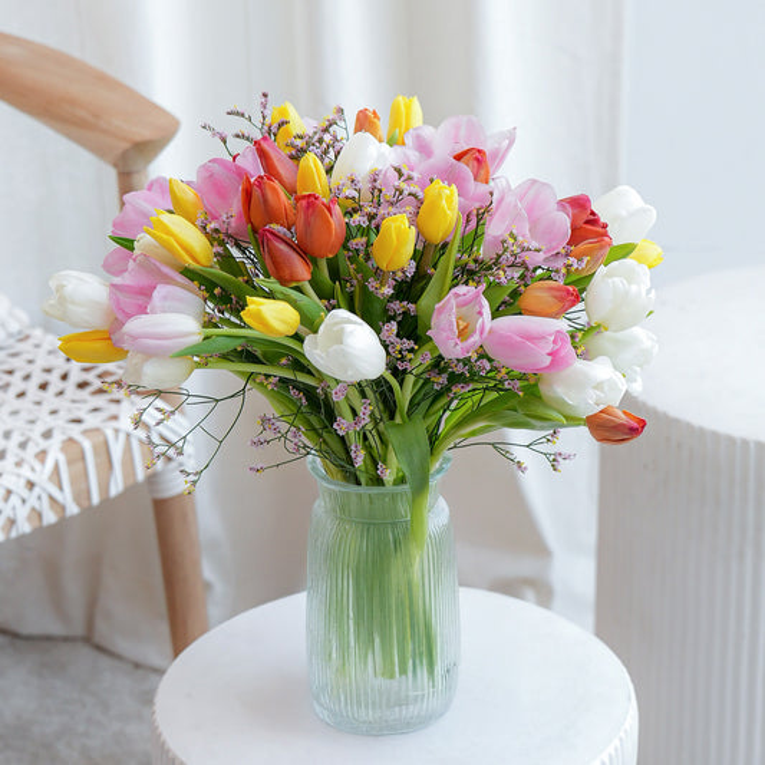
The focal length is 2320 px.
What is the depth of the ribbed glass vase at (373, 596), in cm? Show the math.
Endpoints: (383, 486), (381, 734)
Real span ≈ 17.5 cm
Span in the image = √((383 - 381)² + (734 - 486)²) = 248 px
Distance = focal length · real span / span in the image = 2320 · 17.5 / 248 = 163.7 cm
